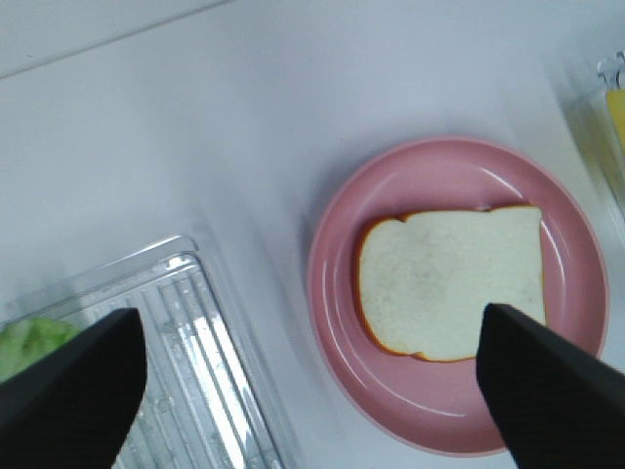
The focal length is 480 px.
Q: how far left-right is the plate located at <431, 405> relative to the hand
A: Approximately 3.4 in right.
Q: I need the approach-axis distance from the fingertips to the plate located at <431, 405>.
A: 6.4 in from the fingertips.
